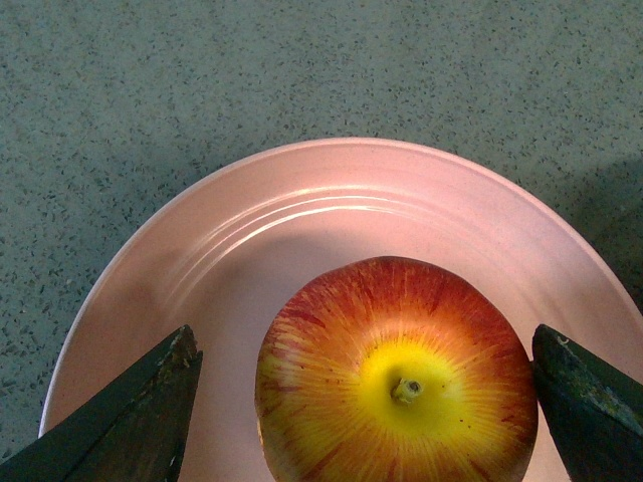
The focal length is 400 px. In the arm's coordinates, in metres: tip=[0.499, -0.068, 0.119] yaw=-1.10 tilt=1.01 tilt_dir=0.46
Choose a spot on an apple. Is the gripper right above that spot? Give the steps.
Apple: pixel (394, 376)
Where the gripper would land: (356, 331)
Offset right in the image ~ 0.008 m
Offset up in the image ~ -0.012 m
Image right, in the arm's axes = (cos(yaw), sin(yaw)) = (cos(-1.10), sin(-1.10)) = (0.454, -0.891)
Image up, in the arm's axes = (-sin(yaw), cos(yaw)) = (0.891, 0.454)
Move = offset right * image right + offset up * image up = 0.008 * (0.454, -0.891) + (-0.012) * (0.891, 0.454) = (-0.007, -0.013) m
New position = tip + move = (0.499, -0.068) + (-0.007, -0.013) = (0.492, -0.081) m
Distance to move = sqrt((-0.007)**2 + (-0.013)**2) = 0.015 m
Lined up (within 0.02 m)? 0.015 < 0.02, so yes
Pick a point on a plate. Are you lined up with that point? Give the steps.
Plate: pixel (295, 211)
Where the gripper would land: (356, 331)
Offset right in the image ~ -0.019 m
Offset up in the image ~ 0.064 m
Image right, in the arm's axes = (cos(yaw), sin(yaw)) = (cos(-1.10), sin(-1.10)) = (0.454, -0.891)
Image up, in the arm's axes = (-sin(yaw), cos(yaw)) = (0.891, 0.454)
Move = offset right * image right + offset up * image up = -0.019 * (0.454, -0.891) + 0.064 * (0.891, 0.454) = (0.048, 0.046) m
New position = tip + move = (0.499, -0.068) + (0.048, 0.046) = (0.547, -0.022) m
Distance to move = sqrt(0.048**2 + 0.046**2) = 0.066 m
Lined up (within 0.02 m)? 0.066 >= 0.02, so no
